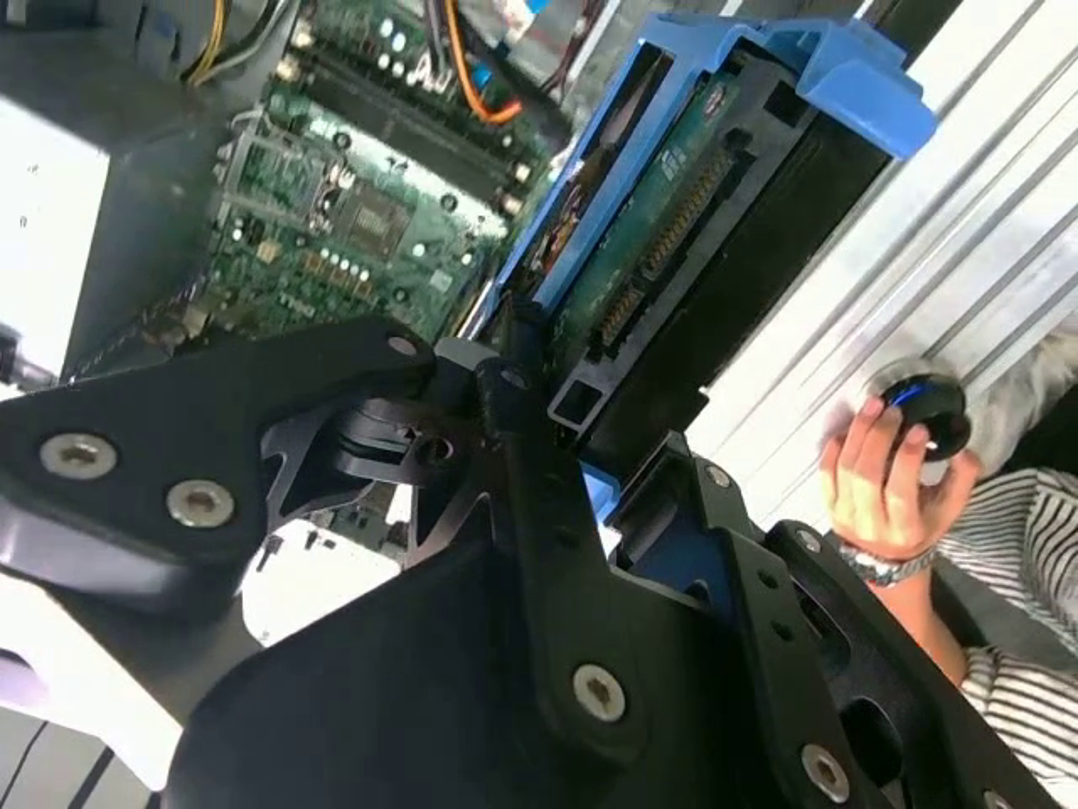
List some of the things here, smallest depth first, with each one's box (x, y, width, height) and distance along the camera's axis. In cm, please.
- green circuit board: [547, 74, 189, 300]; 12.7 cm
- green circuit board: [195, 88, 312, 252]; 43.9 cm
- silver wristwatch: [839, 539, 98, 49]; 54.5 cm

